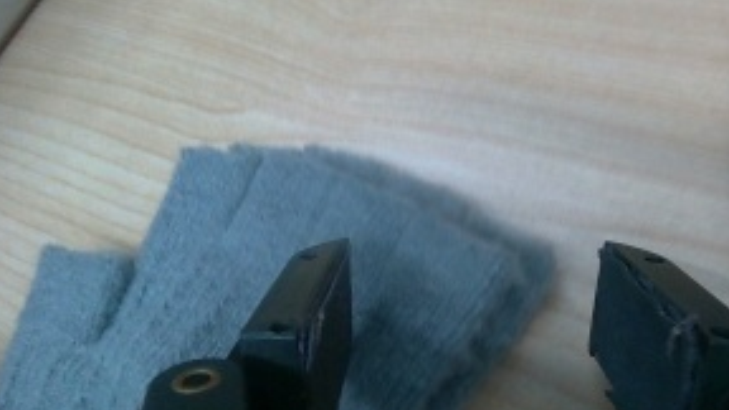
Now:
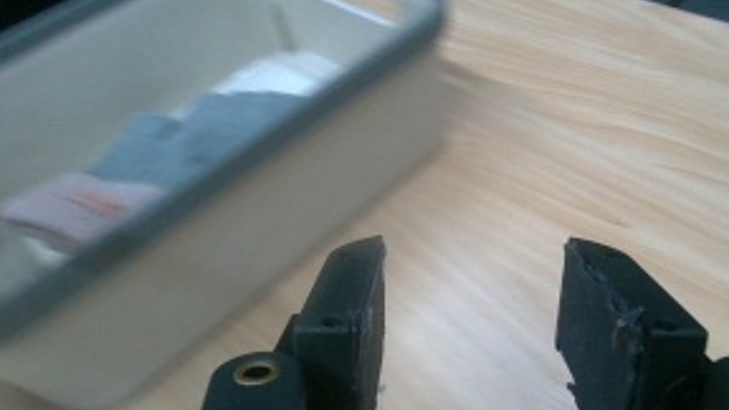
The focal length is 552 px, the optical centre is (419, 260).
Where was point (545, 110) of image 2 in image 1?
out of view
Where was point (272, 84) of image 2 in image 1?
out of view
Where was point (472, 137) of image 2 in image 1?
out of view
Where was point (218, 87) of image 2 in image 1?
out of view
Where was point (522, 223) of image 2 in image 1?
out of view
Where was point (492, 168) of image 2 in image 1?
out of view
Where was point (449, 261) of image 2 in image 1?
out of view
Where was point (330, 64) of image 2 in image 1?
out of view
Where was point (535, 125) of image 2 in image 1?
out of view
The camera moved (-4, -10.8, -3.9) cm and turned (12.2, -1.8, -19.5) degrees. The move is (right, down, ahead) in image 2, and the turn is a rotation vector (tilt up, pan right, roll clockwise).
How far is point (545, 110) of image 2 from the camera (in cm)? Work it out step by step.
Match in image 1: out of view, so can't triangulate
Estimated depth ≈ 33.4 cm
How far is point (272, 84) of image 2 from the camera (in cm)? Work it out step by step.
Match in image 1: out of view, so can't triangulate
Estimated depth ≈ 38.3 cm
